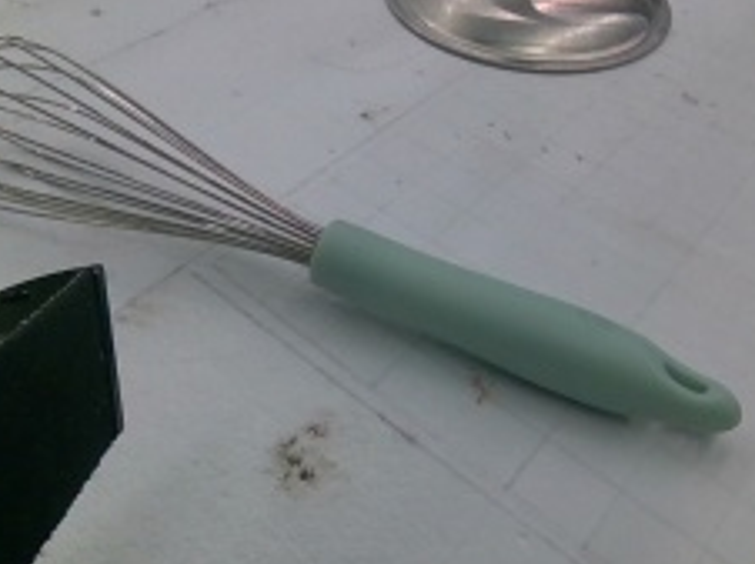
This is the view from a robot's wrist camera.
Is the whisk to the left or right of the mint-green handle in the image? left
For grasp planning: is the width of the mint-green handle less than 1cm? no
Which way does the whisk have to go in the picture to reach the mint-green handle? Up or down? down
